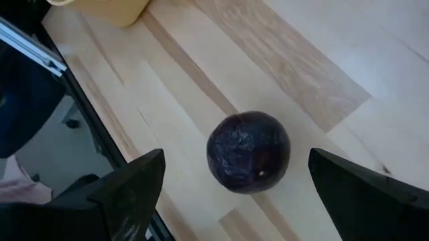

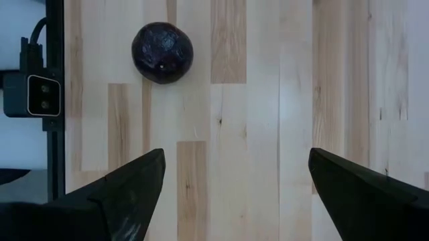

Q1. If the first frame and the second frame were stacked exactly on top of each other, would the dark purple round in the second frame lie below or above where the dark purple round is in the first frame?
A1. above

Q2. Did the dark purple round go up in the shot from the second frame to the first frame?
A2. no

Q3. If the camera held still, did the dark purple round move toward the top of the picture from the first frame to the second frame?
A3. yes

